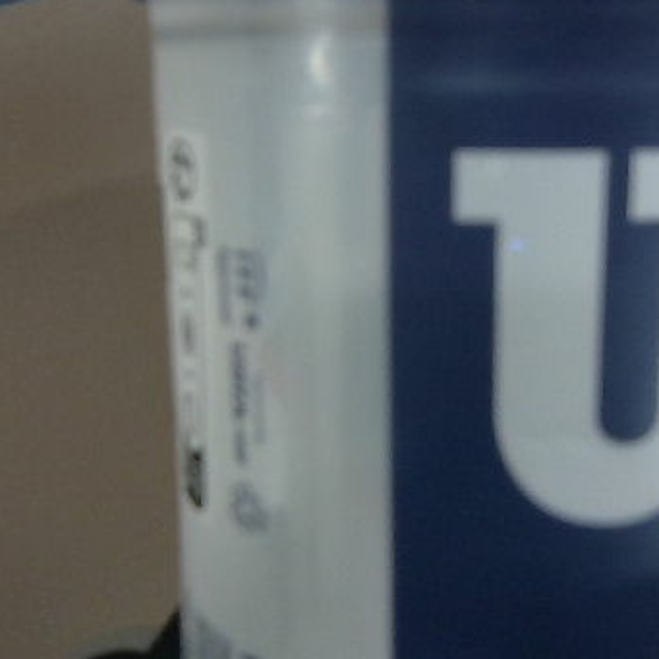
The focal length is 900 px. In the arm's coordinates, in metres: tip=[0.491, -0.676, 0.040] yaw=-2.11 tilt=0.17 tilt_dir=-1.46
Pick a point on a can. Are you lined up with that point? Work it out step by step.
Can: pixel (505, 85)
Where the gripper would land: (435, 496)
Gap right in the image ≈ -0.012 m (measured parallel to the ground, though from here the point appears right of the landing spot)
Gap up in the image ≈ 0.069 m
Image right, in the arm's axes = (cos(yaw), sin(yaw)) = (cos(-2.11), sin(-2.11)) = (-0.513, -0.858)
Image up, in the arm's axes = (-sin(yaw), cos(yaw)) = (0.858, -0.513)
Move = gap right × image right + gap up × image up = -0.012 × (-0.513, -0.858) + 0.069 × (0.858, -0.513) = (0.065, -0.025) m
New position = tip + move = (0.491, -0.676) + (0.065, -0.025) = (0.556, -0.701) m
Distance to move = √(0.065² + (-0.025)²) = 0.070 m
Lined up (within 0.02 m)? 0.070 ≥ 0.02, so no
